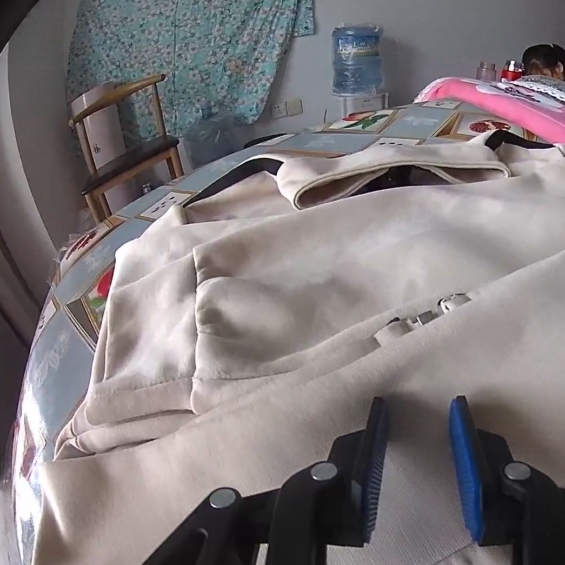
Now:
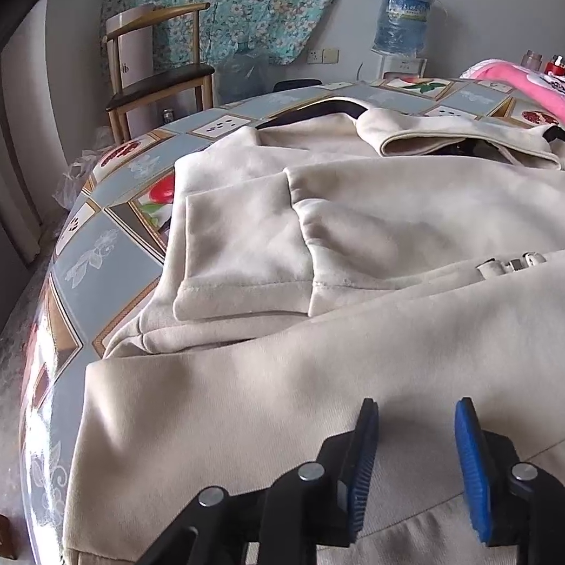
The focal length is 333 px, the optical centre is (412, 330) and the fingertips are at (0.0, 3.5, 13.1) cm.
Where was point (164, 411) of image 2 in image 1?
[95, 505]
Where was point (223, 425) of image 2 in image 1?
[138, 518]
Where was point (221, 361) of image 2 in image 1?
[130, 461]
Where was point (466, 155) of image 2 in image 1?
[394, 186]
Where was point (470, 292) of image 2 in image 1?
[358, 367]
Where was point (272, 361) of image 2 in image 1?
[167, 462]
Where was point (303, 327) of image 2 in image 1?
[186, 429]
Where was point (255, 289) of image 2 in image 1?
[144, 391]
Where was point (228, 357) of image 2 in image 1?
[134, 458]
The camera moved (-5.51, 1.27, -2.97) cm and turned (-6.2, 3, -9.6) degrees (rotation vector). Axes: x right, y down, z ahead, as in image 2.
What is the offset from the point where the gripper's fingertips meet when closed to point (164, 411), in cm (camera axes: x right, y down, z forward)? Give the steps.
Match in image 1: (95, 505)
Lens distortion: too large to triangulate
Estimated depth ≈ 10.9 cm
Right of the camera ≈ -10.5 cm
Down from the camera ≈ 3.4 cm
Offset = (right, down, depth) − fingertips = (-10.5, 3.4, 10.9) − (0.0, 3.5, 13.1) = (-10.5, -0.1, -2.2) cm
Would the fingertips close on that exact spot? no
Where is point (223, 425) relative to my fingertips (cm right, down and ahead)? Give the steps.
Match in image 1: (138, 518)
Lens distortion: too large to triangulate
Estimated depth ≈ 11.4 cm
Right of the camera ≈ -7.6 cm
Down from the camera ≈ 3.8 cm
Offset = (right, down, depth) − fingertips = (-7.6, 3.8, 11.4) − (0.0, 3.5, 13.1) = (-7.6, 0.3, -1.7) cm
Would the fingertips close on that exact spot? no
